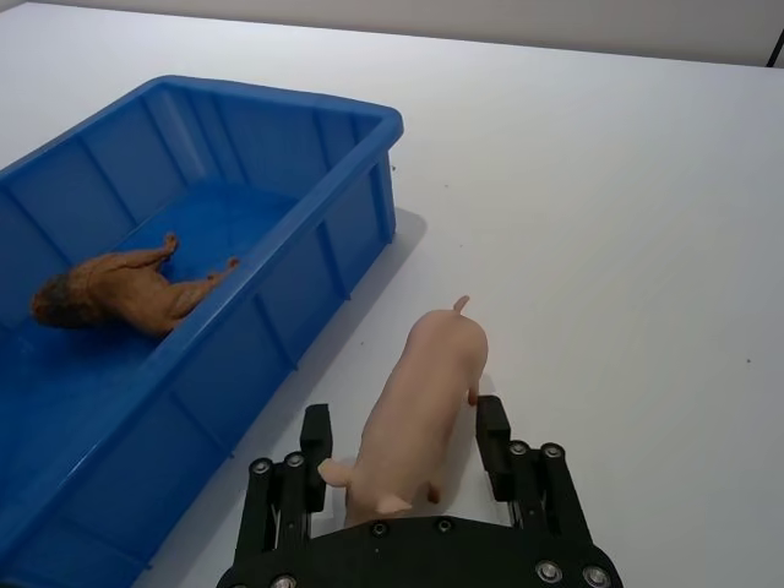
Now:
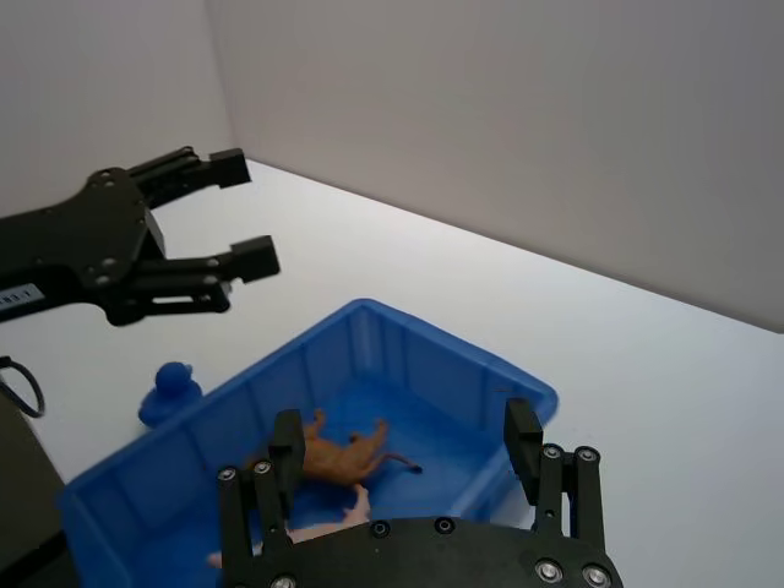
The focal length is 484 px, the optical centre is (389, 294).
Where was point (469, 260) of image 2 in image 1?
[318, 52]
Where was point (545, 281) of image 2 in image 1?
[405, 54]
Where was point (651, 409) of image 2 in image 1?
[527, 146]
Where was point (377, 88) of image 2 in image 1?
out of view
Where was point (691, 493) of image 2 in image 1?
[572, 209]
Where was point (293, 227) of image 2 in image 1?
[104, 63]
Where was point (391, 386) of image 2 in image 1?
[231, 187]
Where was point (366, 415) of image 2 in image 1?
[203, 221]
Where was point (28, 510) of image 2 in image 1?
out of view
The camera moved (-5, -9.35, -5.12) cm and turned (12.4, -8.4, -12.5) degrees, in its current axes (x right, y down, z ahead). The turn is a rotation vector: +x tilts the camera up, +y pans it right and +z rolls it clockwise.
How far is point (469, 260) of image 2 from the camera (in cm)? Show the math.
In image 1: (318, 52)
Lens distortion: small
Corrected for the turn = (318, 52) rotated by (-12.4, 8.4, 12.5) degrees = (431, 171)
Parallax in y = 171 - 260 = -89 px
Pixels from centre = 171 - 294 = -123 px
Depth = (focal length * move down - pixels from centre * move ahead) / parallax = (484 * (-9.35) - (-123) * (-5.12)) / (-89) = (-4525.4 - 629.76) / (-89) = -5155.16 / (-89) = 57.9 cm
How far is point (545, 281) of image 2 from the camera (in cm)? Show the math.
In image 1: (405, 54)
Lens distortion: small
Corrected for the turn = (405, 54) rotated by (-12.4, 8.4, 12.5) degrees = (511, 185)
Parallax in y = 185 - 281 = -96 px
Pixels from centre = 185 - 294 = -109 px
Depth = (focal length * move down - pixels from centre * move ahead) / parallax = (484 * (-9.35) - (-109) * (-5.12)) / (-96) = (-4525.4 - 558.08) / (-96) = -5083.48 / (-96) = 53.0 cm
